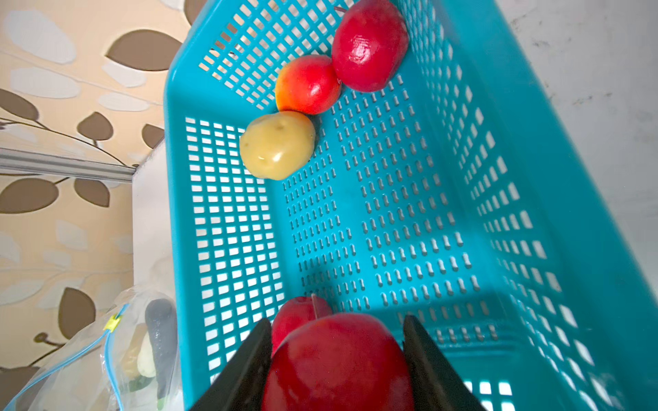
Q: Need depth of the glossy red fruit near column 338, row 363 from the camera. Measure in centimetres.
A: ~7.2 centimetres
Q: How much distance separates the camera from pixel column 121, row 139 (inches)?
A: ~21.5 inches
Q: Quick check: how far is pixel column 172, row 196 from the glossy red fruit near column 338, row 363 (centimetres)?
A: ~21.5 centimetres
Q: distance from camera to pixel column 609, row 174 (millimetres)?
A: ~133 millimetres
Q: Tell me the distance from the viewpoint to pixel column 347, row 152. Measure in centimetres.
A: ~23.2 centimetres
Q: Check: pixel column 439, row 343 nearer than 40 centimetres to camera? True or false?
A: true
